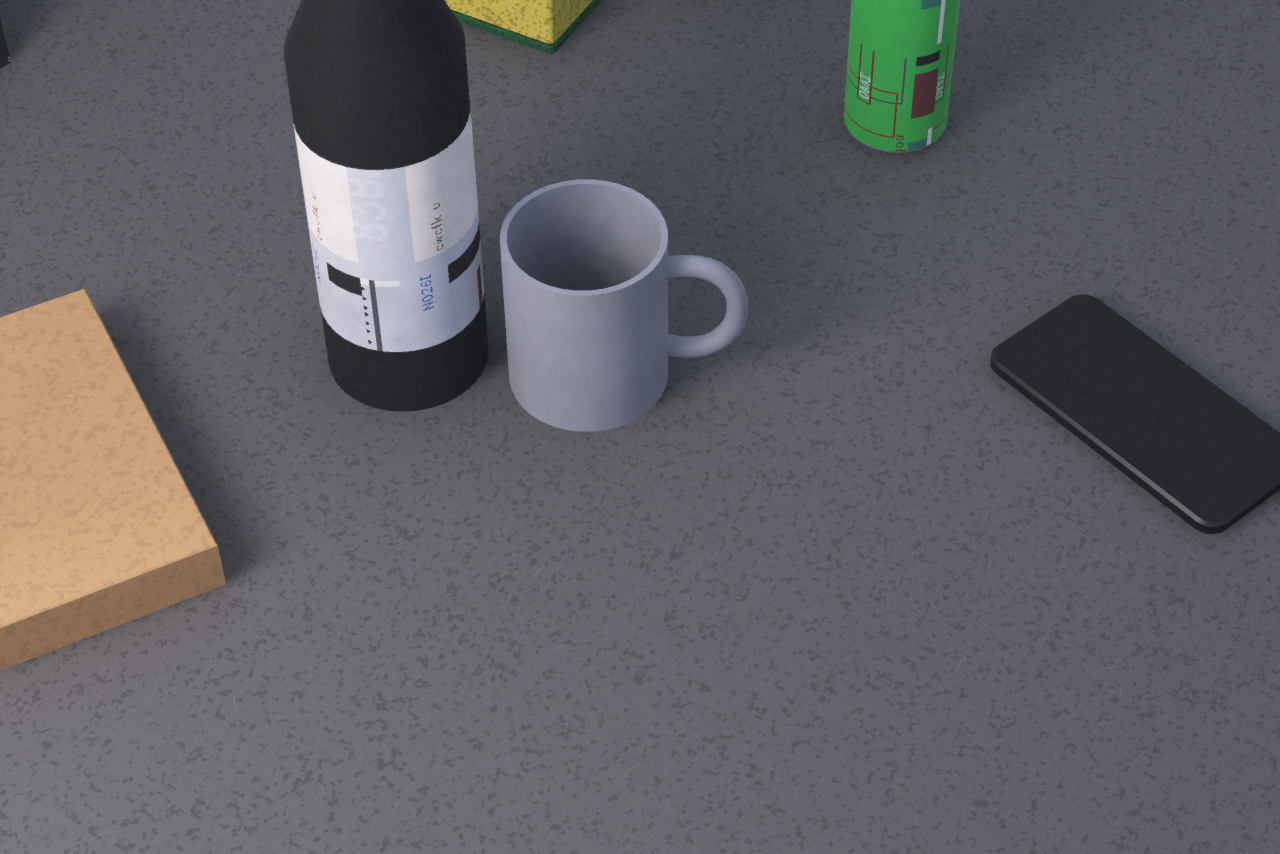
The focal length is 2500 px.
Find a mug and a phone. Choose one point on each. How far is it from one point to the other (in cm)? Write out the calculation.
Mug: pixel (600, 332), depth ≈ 110.2 cm
Phone: pixel (1144, 412), depth ≈ 114.4 cm
Difference in the image plane ≈ 25.1 cm
Depth difference = 114.4 - 110.2 = 4.2 cm
Total distance = sqrt(difference in the image plane^2 + depth difference^2) = sqrt(25.1^2 + 4.2^2) = 25.4 cm
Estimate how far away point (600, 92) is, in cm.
131.0
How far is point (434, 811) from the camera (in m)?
1.01
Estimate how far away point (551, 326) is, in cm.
110.2
